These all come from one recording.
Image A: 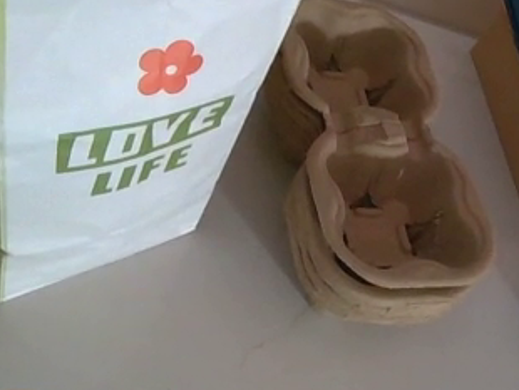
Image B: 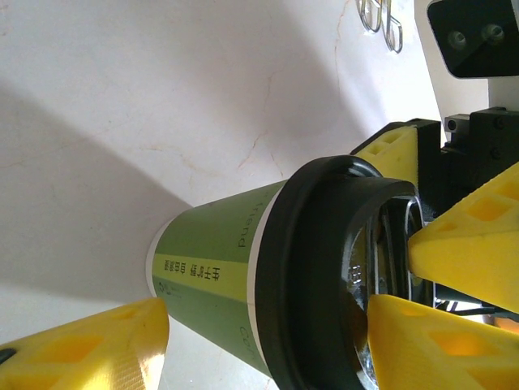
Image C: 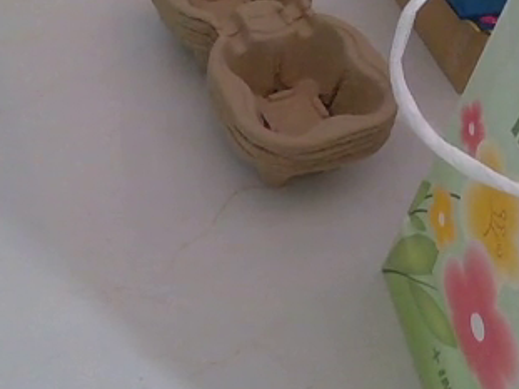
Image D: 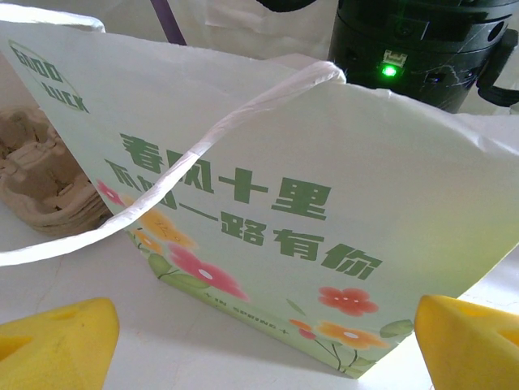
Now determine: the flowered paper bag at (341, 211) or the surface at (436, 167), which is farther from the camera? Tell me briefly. The flowered paper bag at (341, 211), by depth.
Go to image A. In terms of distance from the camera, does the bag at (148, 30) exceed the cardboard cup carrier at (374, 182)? No.
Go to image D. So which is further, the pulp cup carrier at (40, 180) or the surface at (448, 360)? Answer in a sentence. The pulp cup carrier at (40, 180) lies farther out.
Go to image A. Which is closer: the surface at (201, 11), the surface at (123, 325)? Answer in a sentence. I'd say the surface at (201, 11).
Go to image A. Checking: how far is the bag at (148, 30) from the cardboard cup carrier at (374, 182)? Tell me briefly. Roughly 202 mm.
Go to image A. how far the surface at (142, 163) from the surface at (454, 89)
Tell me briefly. ~351 mm
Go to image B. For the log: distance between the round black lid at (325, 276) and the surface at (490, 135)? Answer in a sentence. The distance is about 137 mm.
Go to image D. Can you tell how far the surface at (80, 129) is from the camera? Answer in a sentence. It's about 148 mm away.
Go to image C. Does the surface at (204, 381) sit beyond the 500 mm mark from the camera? No.
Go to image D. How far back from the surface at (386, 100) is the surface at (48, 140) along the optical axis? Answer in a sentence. The surface at (48, 140) is 296 mm farther back.
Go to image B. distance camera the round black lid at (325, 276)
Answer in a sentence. That's 80 mm.
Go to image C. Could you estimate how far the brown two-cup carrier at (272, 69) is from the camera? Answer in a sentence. The depth is 426 mm.
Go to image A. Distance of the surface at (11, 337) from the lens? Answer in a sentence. It's roughly 341 mm from the lens.
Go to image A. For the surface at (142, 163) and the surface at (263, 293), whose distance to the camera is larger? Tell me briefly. Farther: the surface at (263, 293)
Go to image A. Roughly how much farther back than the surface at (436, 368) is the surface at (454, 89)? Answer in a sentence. The surface at (454, 89) is farther by 154 mm.
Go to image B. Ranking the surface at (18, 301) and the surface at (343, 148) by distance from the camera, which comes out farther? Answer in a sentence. The surface at (343, 148) is further.
